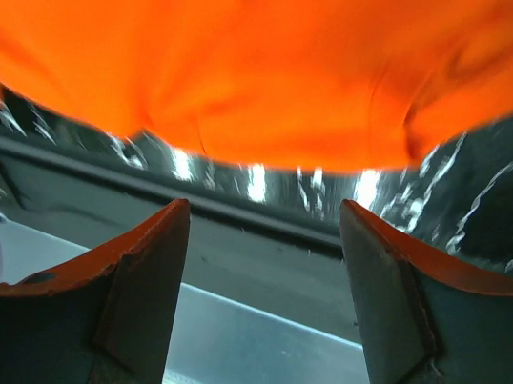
Question: If the end effector travels 16 cm straight along where it's pointed, does it stop short of the orange cloth at (333, 48)?
Answer: no

Question: Which way is the orange cloth at (333, 48), left or right of the gripper jaws? Answer in a sentence.
Answer: From the hand's current position, the orange cloth at (333, 48) is to the right.

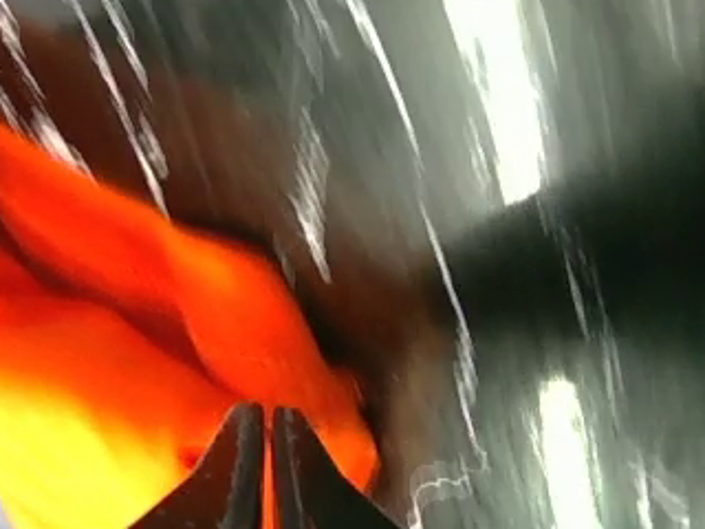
Question: If the end effector travels 6 cm straight along where it's pointed, does it stop short of the orange cloth at (78, 336)?
Answer: no

Question: Which way is the orange cloth at (78, 336), left or right of the gripper jaws? Answer in a sentence.
Answer: From the hand's current position, the orange cloth at (78, 336) is to the left.

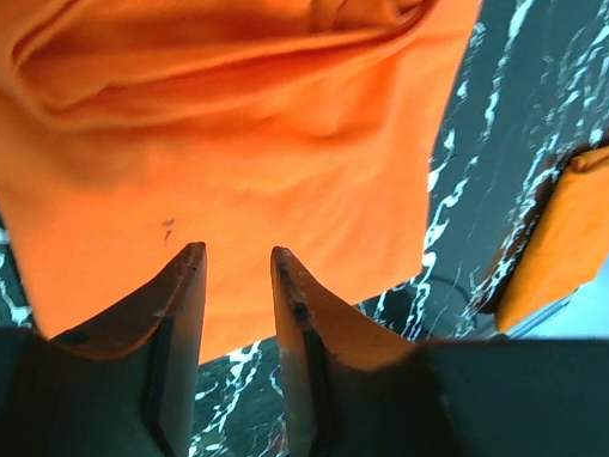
Question: If the end effector travels 7 cm straight along where it's pointed, does it stop short of the orange cloth at (223, 77)?
Answer: no

